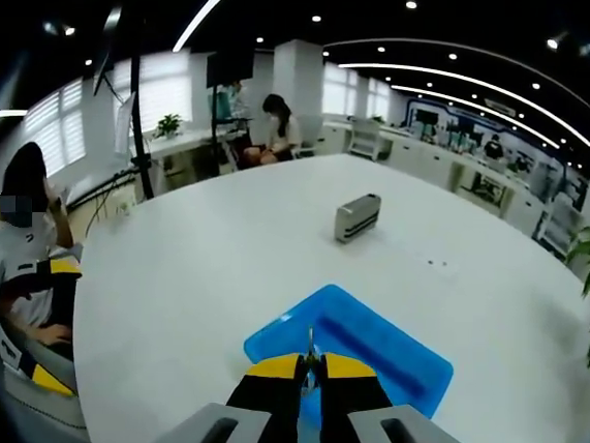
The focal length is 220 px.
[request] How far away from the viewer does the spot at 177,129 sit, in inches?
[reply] 100.4 inches.
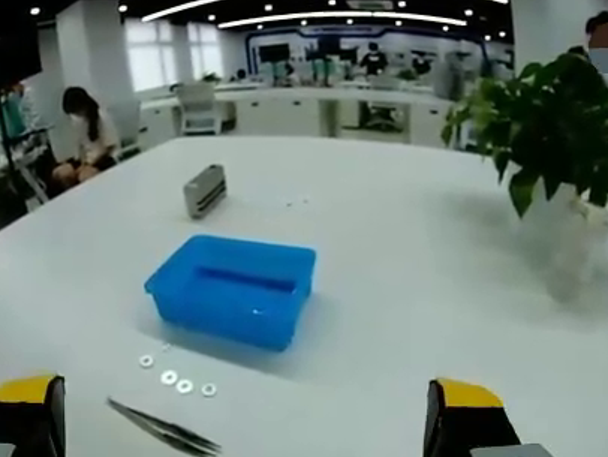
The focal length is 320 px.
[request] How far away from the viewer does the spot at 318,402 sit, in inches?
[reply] 9.9 inches.
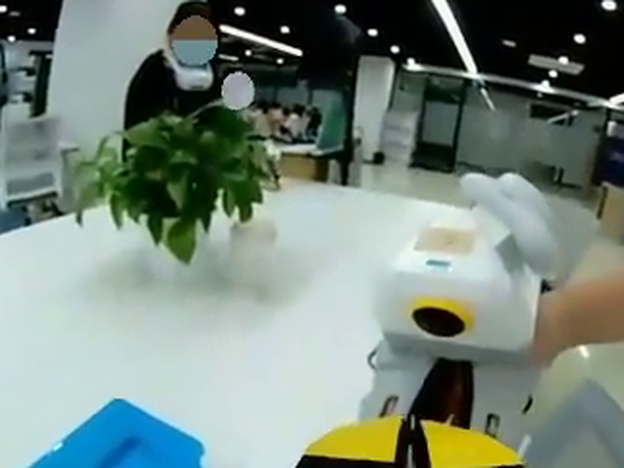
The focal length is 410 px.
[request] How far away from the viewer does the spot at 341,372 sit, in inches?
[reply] 21.4 inches.
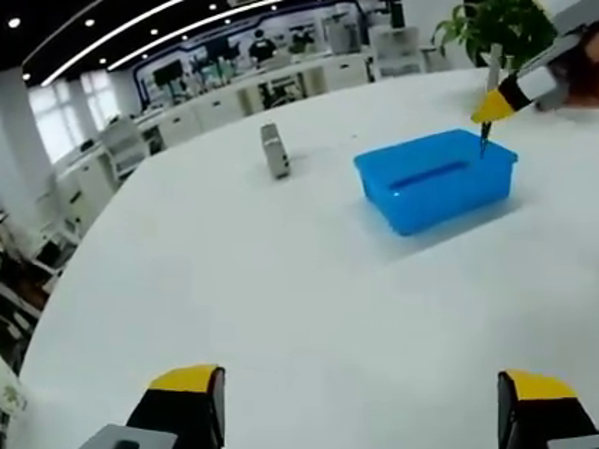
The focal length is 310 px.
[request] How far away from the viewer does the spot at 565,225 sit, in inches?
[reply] 9.0 inches.
